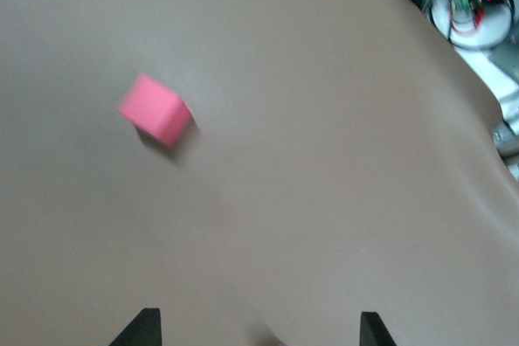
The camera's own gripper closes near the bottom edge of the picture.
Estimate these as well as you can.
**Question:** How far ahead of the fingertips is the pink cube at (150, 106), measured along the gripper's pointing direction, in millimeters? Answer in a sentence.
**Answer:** The remaining forward travel before the fingers are even with the pink cube at (150, 106) is 281 mm.

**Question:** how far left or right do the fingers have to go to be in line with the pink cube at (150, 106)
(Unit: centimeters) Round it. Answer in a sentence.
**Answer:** The lateral shift required before the jaws line up with the pink cube at (150, 106) is 16 cm to the left.

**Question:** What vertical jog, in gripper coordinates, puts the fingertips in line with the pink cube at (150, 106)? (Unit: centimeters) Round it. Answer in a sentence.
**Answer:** The TCP, moving up or down in the gripper frame to center on the pink cube at (150, 106), needs to go 16 cm up.

